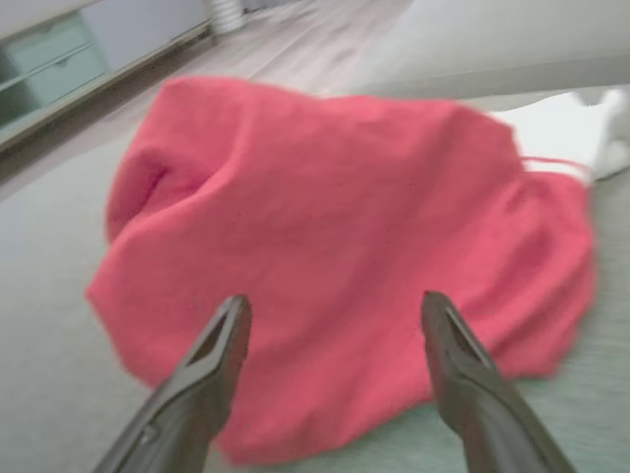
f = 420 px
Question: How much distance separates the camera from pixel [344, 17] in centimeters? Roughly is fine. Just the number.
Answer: 272

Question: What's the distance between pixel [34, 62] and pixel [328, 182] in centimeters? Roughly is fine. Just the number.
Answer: 235

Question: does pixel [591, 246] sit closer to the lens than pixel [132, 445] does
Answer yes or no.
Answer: No.

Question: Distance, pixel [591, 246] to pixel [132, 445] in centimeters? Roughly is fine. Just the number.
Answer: 19

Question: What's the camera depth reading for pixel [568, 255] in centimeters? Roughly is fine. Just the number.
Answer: 18

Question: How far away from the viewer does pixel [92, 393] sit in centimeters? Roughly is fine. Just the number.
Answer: 22

